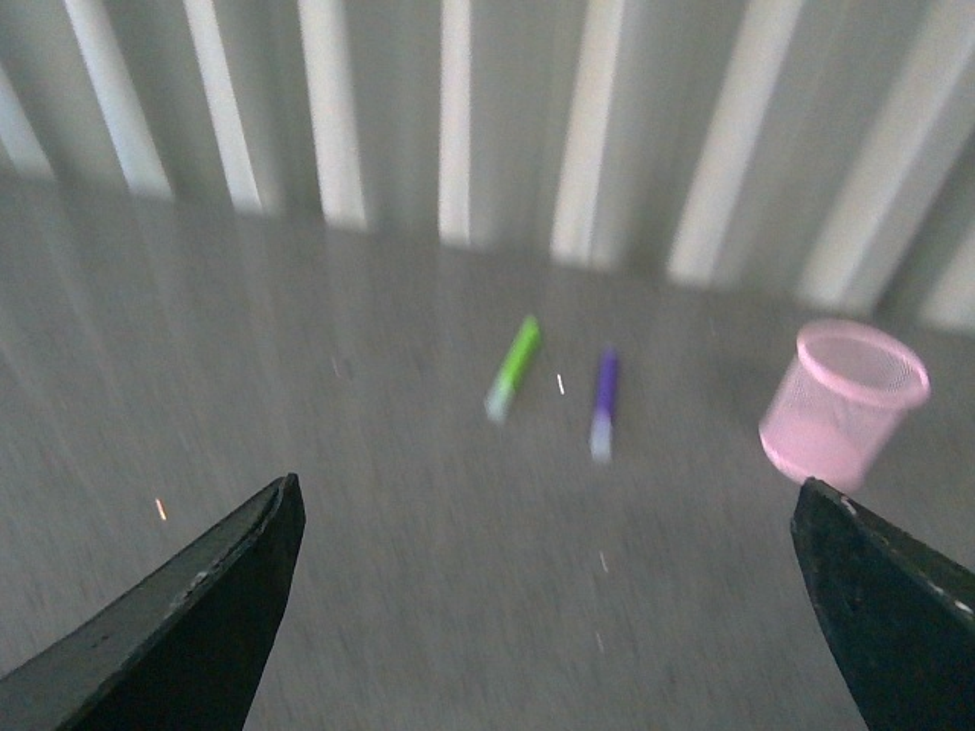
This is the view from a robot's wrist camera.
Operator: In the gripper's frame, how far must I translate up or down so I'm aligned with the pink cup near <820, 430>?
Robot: 7.3 inches down
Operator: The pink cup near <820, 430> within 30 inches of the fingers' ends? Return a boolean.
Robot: True
